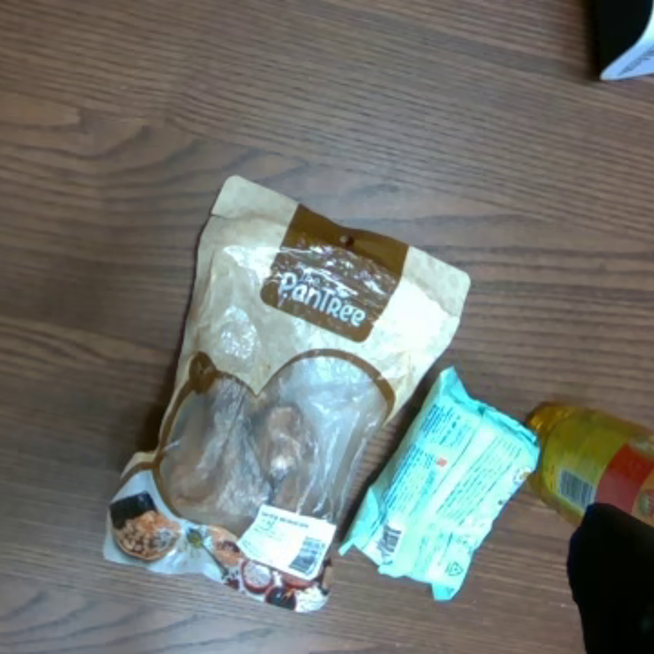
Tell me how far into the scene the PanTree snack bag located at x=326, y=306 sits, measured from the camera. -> around 0.332 m
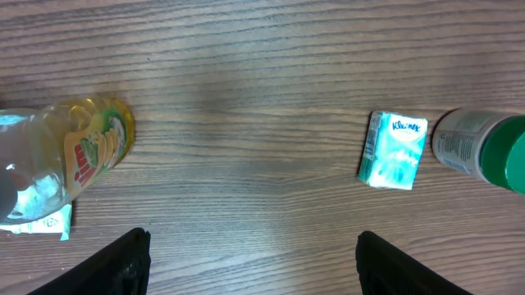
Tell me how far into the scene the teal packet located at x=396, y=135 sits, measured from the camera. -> around 0.258 m
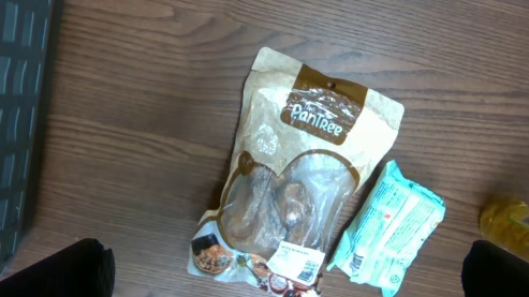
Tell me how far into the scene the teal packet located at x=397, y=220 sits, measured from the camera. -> around 0.339 m
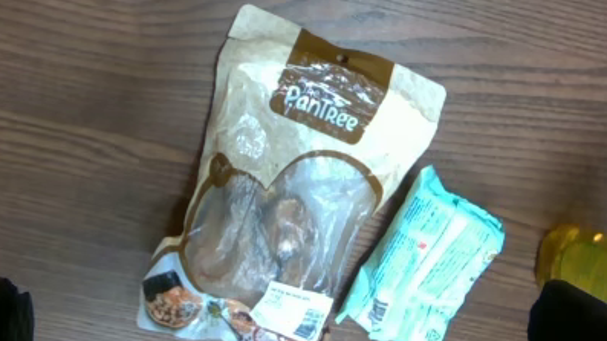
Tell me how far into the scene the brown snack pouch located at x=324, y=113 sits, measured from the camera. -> around 0.337 m
